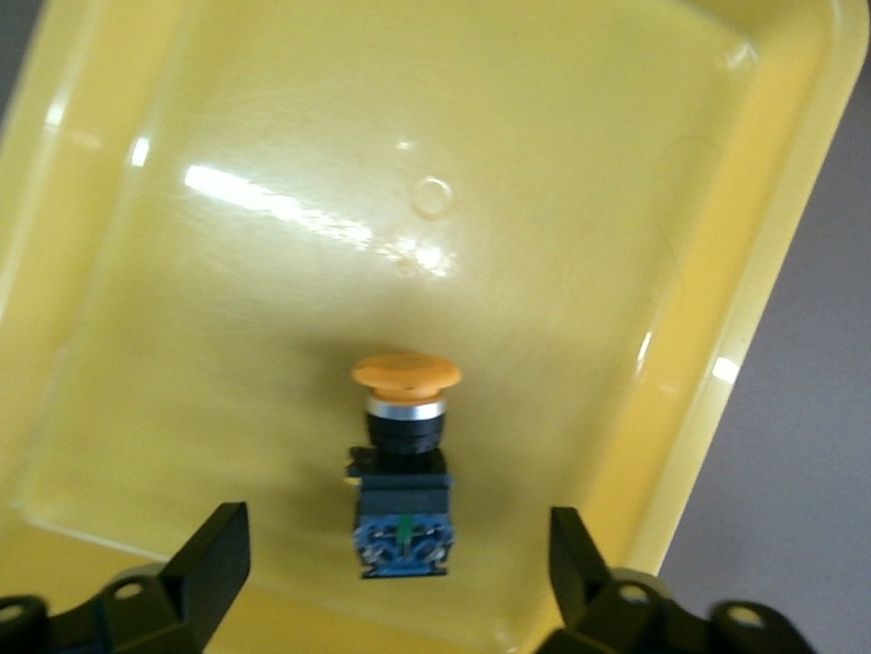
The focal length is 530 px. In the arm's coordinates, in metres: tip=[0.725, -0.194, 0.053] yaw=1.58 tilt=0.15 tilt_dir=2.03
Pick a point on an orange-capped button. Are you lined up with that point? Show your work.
Orange-capped button: at (404, 470)
Spot straight below the gripper: (399, 495)
Error right in the image ≈ 0.002 m
Error up in the image ≈ 0.007 m
Image right, in the arm's axes = (cos(yaw), sin(yaw)) = (cos(1.58), sin(1.58)) = (-0.009, 1.000)
Image up, in the arm's axes = (-sin(yaw), cos(yaw)) = (-1.000, -0.009)
Move = error right * image right + error up * image up = 0.002 * (-0.009, 1.000) + 0.007 * (-1.000, -0.009) = (-0.007, 0.002) m
New position = tip + move = (0.725, -0.194) + (-0.007, 0.002) = (0.718, -0.192) m
Length of the move = sqrt((-0.007)^2 + 0.002^2) = 0.007 m
Lined up (within 0.02 m)? 0.007 < 0.02, so yes
